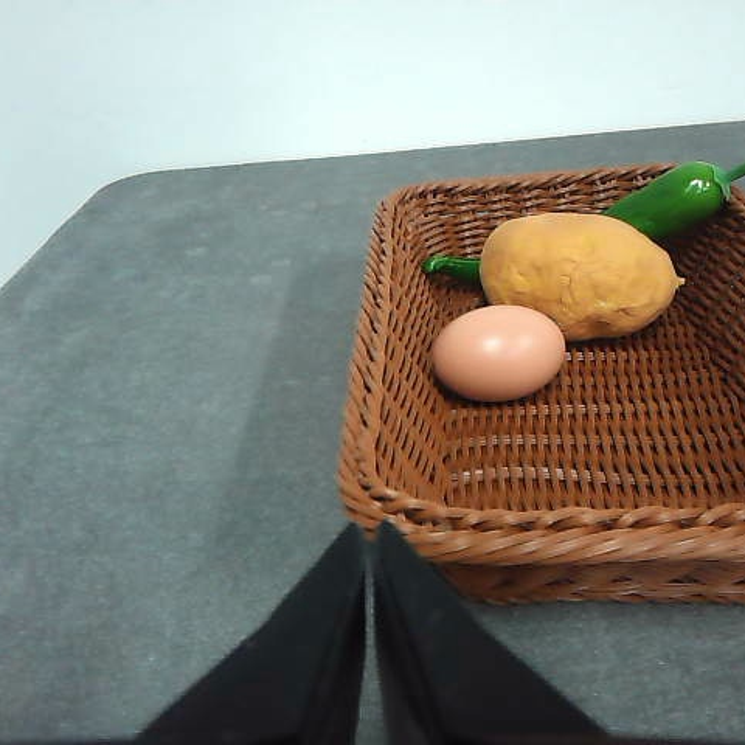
Input: Taking depth into account, what's the distance between the egg at pixel x=498, y=353 and the green pepper at pixel x=688, y=193? Answer in centimetres.
Output: About 14.9 cm, straight-line.
Input: Width of the egg at pixel x=498, y=353 please. Answer in centimetres.
Output: Probably around 5.9 cm.
Input: Which would the camera see as farther away: the green pepper at pixel x=688, y=193 or the wicker basket at pixel x=680, y=466?
Output: The green pepper.
